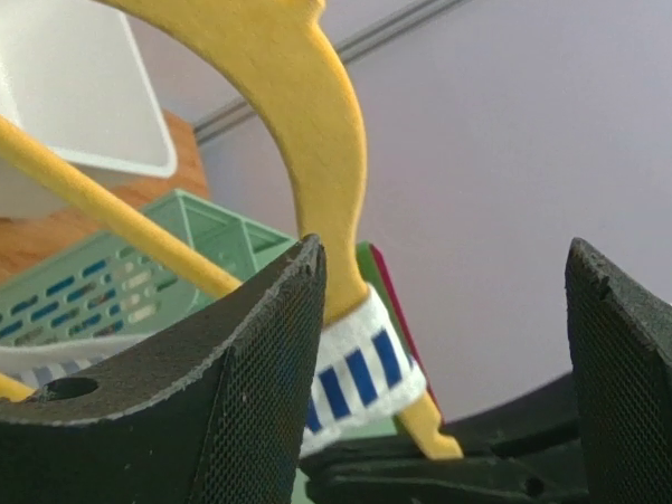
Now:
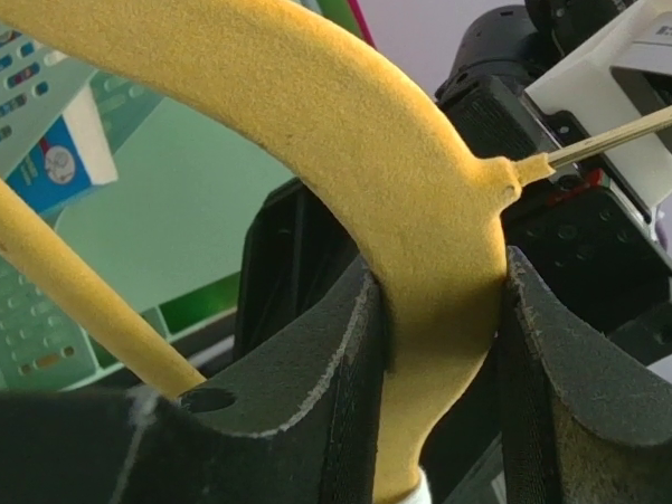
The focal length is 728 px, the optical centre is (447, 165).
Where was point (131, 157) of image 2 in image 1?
hidden
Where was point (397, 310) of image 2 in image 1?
moved
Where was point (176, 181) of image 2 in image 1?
hidden
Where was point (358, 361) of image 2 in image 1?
on the gripper
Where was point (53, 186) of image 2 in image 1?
hidden
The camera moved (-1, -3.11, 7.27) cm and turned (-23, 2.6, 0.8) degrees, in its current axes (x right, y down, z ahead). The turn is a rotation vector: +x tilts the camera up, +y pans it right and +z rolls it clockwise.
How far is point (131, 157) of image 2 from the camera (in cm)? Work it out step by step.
Match in image 1: hidden, so can't triangulate
Depth by eye ≈ 53.5 cm
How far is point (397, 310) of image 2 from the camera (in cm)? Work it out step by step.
Match in image 1: it moved, so can't triangulate
Depth by eye ≈ 12.7 cm
